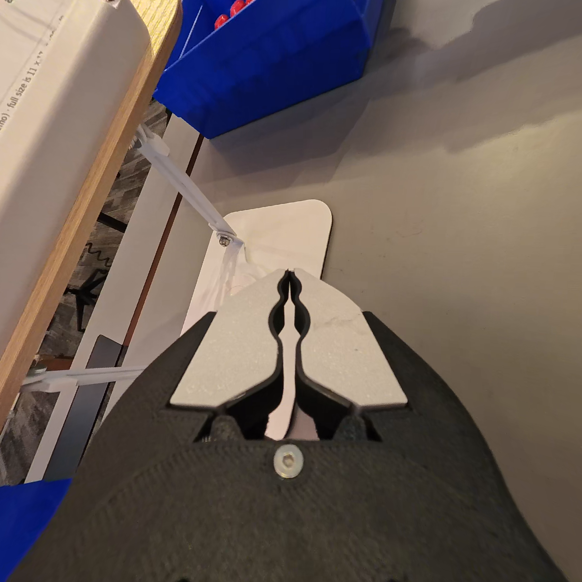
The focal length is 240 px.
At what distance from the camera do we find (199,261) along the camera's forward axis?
32.0 cm

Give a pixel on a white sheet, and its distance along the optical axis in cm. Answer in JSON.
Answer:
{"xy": [63, 126], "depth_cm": 9.2}

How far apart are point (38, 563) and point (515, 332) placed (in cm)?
19.2

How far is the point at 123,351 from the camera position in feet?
1.187

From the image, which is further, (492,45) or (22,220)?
(492,45)

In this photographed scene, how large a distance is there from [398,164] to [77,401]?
542 millimetres

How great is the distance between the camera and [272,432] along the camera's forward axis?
191 mm

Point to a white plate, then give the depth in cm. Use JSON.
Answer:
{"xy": [283, 239], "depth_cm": 24.6}

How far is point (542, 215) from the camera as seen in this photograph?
0.144m

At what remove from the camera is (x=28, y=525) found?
21.0cm

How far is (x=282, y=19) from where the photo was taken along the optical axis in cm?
21.7

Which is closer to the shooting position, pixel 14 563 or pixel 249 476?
pixel 249 476

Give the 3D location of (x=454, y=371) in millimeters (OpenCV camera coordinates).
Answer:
(97, 48, 144)

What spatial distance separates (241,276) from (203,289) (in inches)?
2.68

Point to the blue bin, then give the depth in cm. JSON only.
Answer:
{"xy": [267, 72], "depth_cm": 27.0}

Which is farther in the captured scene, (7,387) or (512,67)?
(512,67)

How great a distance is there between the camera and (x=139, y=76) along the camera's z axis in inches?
4.70

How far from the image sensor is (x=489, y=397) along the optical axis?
0.437 feet

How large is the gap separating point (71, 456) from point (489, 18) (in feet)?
2.217

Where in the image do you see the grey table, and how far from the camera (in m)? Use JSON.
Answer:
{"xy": [456, 252], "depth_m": 0.162}

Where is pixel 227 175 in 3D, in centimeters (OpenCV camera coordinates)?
(-8.9, -16.3, 34.4)
